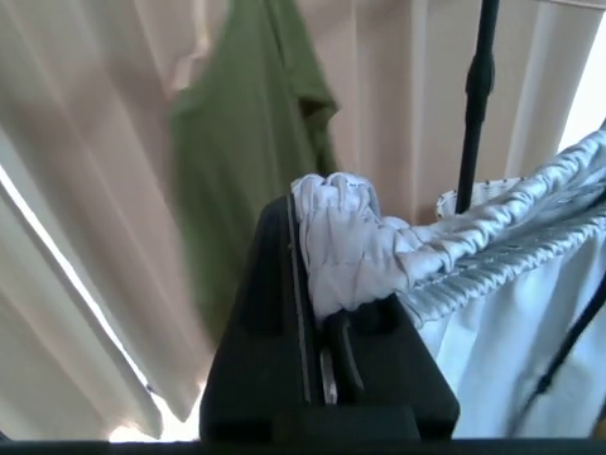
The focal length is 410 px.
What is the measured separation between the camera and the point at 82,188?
55.4 centimetres

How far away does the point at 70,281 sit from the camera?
0.596 metres

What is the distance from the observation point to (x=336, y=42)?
25.22 inches

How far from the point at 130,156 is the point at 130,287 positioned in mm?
233

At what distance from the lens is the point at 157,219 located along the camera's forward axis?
633mm

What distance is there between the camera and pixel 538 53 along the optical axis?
0.879 meters

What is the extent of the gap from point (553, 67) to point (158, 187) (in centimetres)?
87.5

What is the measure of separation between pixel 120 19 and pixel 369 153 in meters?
0.486

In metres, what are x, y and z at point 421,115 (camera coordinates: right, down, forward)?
(0.222, -0.212, 0.794)

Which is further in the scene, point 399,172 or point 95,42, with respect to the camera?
point 399,172

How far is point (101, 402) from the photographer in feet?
2.493

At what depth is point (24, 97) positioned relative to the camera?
0.466m

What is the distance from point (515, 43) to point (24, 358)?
1074 millimetres

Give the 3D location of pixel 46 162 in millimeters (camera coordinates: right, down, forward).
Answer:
(-336, -85, 510)

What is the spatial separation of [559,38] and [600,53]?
0.163 metres

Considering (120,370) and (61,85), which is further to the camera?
(120,370)

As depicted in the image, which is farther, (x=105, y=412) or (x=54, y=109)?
(x=105, y=412)

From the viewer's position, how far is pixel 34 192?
51.3cm

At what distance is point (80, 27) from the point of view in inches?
18.02

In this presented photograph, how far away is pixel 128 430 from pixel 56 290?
42.5 cm

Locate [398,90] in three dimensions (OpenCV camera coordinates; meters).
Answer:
(0.169, -0.246, 0.747)
